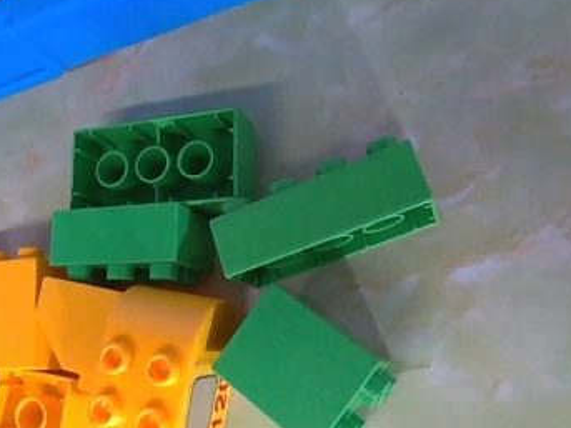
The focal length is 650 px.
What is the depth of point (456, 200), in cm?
20.3
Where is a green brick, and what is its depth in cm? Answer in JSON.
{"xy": [290, 362], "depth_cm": 18.3}
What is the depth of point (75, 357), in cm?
21.2
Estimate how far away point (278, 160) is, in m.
0.228
